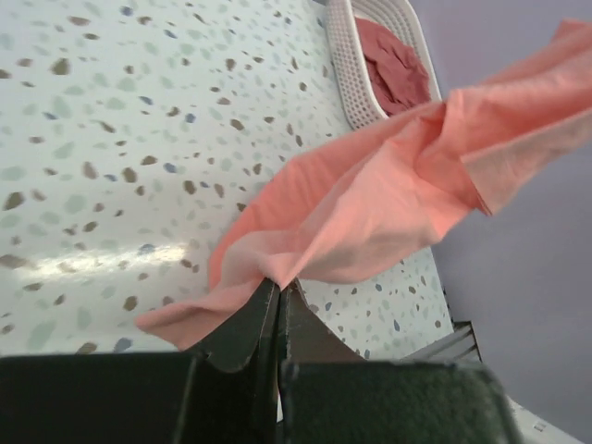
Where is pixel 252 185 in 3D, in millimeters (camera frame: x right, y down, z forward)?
(-71, -56, 513)

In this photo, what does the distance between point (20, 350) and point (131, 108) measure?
28.1cm

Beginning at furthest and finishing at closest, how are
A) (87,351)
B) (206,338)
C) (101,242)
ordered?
1. (101,242)
2. (87,351)
3. (206,338)

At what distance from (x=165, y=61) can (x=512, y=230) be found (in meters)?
0.652

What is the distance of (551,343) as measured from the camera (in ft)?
2.085

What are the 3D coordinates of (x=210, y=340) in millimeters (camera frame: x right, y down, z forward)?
(-21, 27, 83)

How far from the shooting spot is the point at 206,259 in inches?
17.44

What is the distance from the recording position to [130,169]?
0.415 meters

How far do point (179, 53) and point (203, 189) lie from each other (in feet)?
0.654

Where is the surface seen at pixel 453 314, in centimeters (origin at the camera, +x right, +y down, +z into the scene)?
(32.7, 19.2, 77.3)

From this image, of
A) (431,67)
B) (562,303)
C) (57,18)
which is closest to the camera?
(57,18)

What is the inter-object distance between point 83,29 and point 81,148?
0.506 ft

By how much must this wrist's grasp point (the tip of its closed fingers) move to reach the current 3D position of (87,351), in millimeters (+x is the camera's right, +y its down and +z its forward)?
(-199, 98, 197)

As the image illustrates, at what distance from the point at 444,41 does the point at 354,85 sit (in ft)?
0.921

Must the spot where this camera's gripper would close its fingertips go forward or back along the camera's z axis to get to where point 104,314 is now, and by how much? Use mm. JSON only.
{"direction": "forward", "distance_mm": 213}

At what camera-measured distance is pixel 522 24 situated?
64.3 centimetres

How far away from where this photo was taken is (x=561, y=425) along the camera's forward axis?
0.633 metres

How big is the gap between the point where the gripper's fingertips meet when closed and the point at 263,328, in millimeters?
58

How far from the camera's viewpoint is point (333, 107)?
0.668 meters

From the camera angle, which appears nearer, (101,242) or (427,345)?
(101,242)

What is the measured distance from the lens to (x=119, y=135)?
0.417 m

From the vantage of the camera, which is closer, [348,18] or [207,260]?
[207,260]

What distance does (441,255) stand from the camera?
783 mm

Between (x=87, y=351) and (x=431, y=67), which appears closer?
(x=87, y=351)

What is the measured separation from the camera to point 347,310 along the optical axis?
22.05 inches

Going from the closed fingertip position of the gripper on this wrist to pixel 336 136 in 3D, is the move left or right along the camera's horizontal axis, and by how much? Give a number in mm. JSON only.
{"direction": "right", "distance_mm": 70}

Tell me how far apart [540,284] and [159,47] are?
2.390 ft
